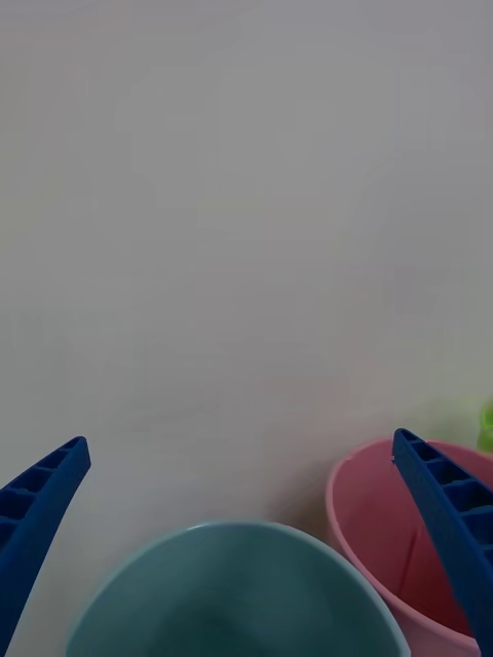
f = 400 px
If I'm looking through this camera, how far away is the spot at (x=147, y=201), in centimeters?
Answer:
24.7
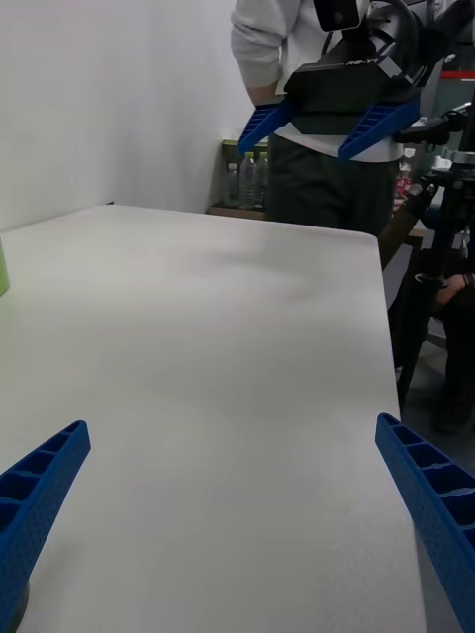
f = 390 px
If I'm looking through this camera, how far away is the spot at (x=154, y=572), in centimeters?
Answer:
16.7
